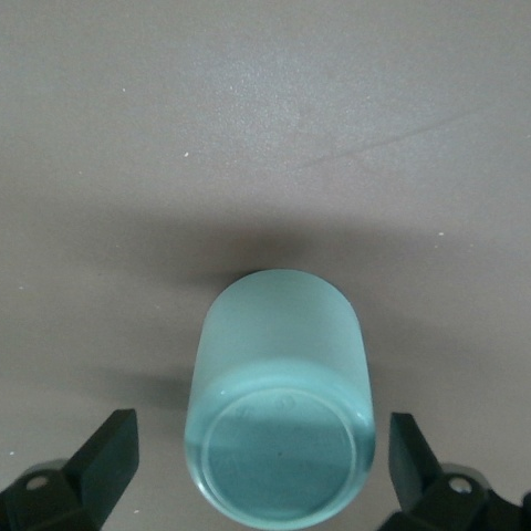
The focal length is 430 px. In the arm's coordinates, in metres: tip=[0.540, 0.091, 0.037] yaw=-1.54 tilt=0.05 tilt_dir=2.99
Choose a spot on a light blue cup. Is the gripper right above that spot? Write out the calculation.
Light blue cup: pixel (279, 428)
Going straight down, the gripper lands at: (267, 423)
Offset right in the picture ≈ 0.007 m
Offset up in the picture ≈ 0.021 m
Picture right, in the arm's axes = (cos(yaw), sin(yaw)) = (cos(-1.54), sin(-1.54)) = (0.031, -1.000)
Picture up, in the arm's axes = (-sin(yaw), cos(yaw)) = (1.000, 0.031)
Move = offset right * picture right + offset up * picture up = 0.007 * (0.031, -1.000) + 0.021 * (1.000, 0.031) = (0.021, -0.006) m
Target = tip + move = (0.540, 0.091) + (0.021, -0.006) = (0.561, 0.085) m
Distance to move = sqrt(0.021^2 + (-0.006)^2) = 0.022 m
Lined up (within 0.02 m)? 0.022 >= 0.02, so no
